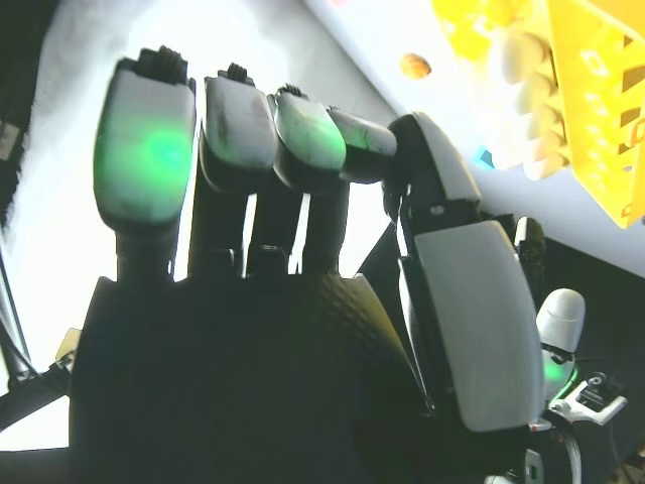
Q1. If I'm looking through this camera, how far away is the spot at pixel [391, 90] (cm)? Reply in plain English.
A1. Along the camera's viewing axis, the spot at pixel [391, 90] is 51.2 centimetres out.

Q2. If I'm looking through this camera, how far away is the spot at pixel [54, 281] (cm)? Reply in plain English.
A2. Along the camera's viewing axis, the spot at pixel [54, 281] is 40.5 centimetres out.

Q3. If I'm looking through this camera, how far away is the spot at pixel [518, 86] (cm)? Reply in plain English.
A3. Along the camera's viewing axis, the spot at pixel [518, 86] is 26.3 centimetres out.

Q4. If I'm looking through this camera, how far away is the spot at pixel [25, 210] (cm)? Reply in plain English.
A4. Along the camera's viewing axis, the spot at pixel [25, 210] is 36.9 centimetres out.

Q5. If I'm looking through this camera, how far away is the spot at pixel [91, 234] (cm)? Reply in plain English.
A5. Along the camera's viewing axis, the spot at pixel [91, 234] is 41.6 centimetres out.

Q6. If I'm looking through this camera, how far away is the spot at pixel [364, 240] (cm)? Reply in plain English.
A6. Along the camera's viewing axis, the spot at pixel [364, 240] is 65.1 centimetres out.

